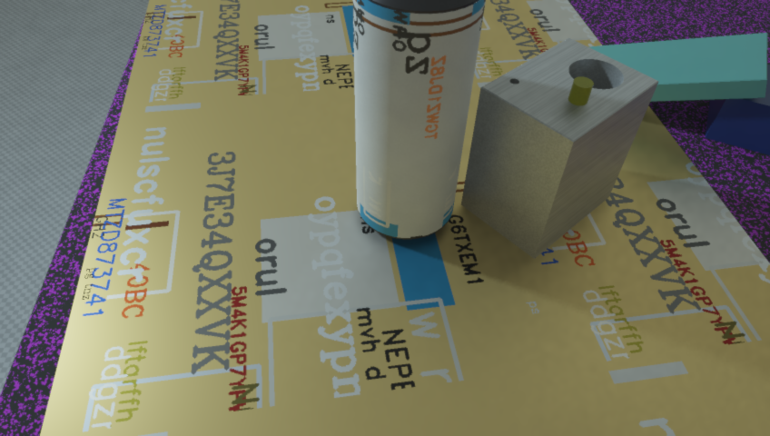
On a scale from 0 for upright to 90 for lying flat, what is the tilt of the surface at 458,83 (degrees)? Approximately 0 deg
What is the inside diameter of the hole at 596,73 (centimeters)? Approximately 2.6 cm
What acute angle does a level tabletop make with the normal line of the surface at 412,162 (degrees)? Approximately 0 deg
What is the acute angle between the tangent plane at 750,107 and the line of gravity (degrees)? Approximately 0 deg
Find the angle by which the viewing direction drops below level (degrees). Approximately 47 deg
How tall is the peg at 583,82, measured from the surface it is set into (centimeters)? Approximately 0.9 cm
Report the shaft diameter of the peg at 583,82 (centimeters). Approximately 0.9 cm
